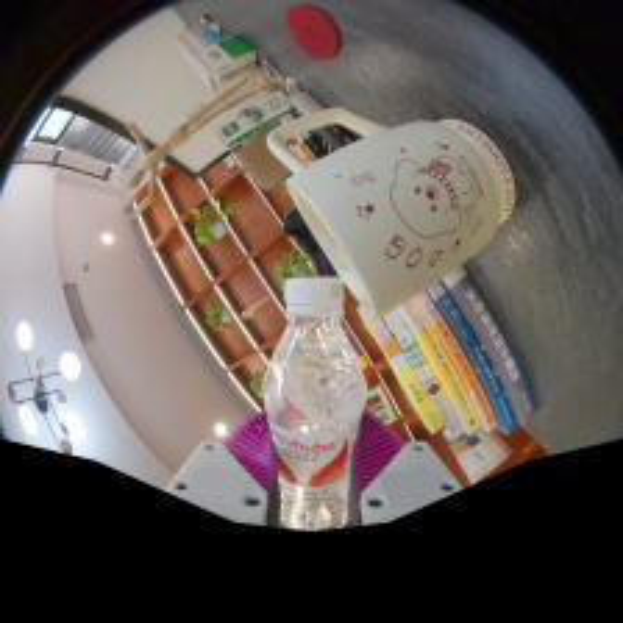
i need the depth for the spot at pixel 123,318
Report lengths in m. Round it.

1.66

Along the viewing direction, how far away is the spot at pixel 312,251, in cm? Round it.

93

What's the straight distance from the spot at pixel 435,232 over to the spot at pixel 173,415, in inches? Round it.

86

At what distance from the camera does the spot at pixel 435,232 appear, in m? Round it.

0.08

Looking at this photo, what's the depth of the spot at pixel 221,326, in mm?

2327

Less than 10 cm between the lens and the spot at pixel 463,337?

no

